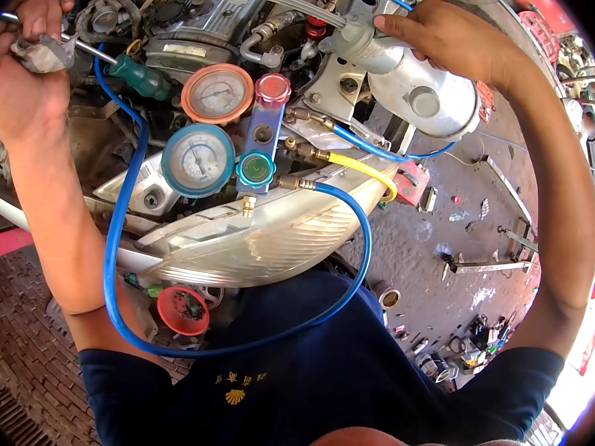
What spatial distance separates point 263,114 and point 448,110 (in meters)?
0.257

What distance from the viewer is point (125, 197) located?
0.147 metres

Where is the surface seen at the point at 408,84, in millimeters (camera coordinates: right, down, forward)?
(141, -171, 221)

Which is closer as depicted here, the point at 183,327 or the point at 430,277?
the point at 183,327

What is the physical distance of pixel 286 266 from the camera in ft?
1.176

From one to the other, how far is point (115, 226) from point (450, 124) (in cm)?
42.8

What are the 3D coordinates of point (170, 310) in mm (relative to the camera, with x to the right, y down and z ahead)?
(-840, 586, 1273)

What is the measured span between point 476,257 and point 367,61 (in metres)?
2.212

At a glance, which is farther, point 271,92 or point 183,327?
point 183,327

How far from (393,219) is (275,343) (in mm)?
1474

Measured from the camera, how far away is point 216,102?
22.0 cm

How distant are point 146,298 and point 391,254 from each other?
6.340ft

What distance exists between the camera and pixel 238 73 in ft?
0.692

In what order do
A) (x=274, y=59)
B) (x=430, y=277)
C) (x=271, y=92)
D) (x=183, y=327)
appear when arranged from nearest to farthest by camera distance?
1. (x=271, y=92)
2. (x=274, y=59)
3. (x=183, y=327)
4. (x=430, y=277)

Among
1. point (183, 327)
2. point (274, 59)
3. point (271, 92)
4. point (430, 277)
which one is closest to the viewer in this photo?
point (271, 92)

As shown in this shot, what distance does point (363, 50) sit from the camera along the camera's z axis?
0.182 m

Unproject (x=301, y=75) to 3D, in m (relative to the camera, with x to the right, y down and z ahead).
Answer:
(0.011, -0.274, 0.361)

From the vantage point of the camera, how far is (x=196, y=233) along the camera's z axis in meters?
0.256

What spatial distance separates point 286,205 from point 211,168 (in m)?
0.103

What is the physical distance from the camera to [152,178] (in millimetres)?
244

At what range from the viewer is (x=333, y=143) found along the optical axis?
12.06 inches

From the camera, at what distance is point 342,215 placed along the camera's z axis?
1.042 feet
